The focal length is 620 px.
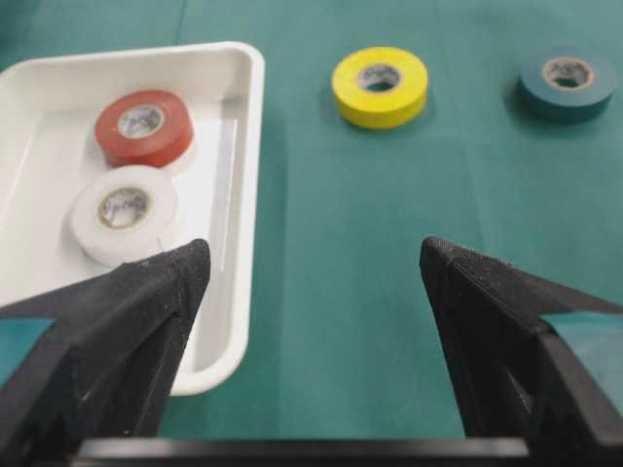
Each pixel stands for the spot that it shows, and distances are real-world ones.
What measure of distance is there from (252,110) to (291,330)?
170mm

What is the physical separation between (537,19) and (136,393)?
533mm

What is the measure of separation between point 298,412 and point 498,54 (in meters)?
0.348

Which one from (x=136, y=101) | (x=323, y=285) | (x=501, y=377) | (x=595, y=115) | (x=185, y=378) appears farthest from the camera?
(x=136, y=101)

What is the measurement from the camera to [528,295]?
112 millimetres

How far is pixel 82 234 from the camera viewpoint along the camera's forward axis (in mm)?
432

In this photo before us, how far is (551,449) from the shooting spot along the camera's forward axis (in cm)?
8.9

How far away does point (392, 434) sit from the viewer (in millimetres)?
351

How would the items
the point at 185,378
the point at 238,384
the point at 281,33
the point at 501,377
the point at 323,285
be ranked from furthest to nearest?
the point at 281,33 > the point at 323,285 > the point at 238,384 > the point at 185,378 > the point at 501,377

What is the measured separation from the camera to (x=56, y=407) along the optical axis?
0.298 feet

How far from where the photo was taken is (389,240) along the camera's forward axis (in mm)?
429

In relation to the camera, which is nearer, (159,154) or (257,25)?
(159,154)

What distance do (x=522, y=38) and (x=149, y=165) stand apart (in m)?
0.336

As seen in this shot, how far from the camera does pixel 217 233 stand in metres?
0.448

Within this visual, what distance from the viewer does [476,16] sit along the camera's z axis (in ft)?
1.842

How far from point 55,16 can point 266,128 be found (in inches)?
11.63

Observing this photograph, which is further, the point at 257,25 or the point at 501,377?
the point at 257,25

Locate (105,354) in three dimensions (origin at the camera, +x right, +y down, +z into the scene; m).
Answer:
(-0.035, 0.021, 0.105)

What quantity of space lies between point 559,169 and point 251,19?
319mm

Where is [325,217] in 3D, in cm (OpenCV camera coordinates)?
(1.2, -1.1, 44.7)

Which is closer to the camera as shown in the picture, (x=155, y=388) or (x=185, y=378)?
(x=155, y=388)

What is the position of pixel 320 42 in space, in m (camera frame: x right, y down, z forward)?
(0.010, -0.174, 0.563)

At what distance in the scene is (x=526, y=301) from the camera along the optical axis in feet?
0.360
